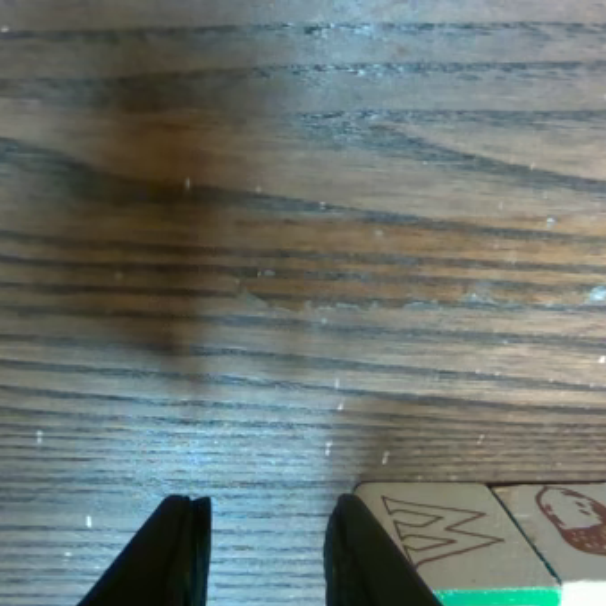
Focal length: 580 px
- fingertip-to-cube at (451, 528) lateral offset: right 0.040 m
- the cube at (451, 528) offset from the gripper tips along pointing direction: 0.013 m
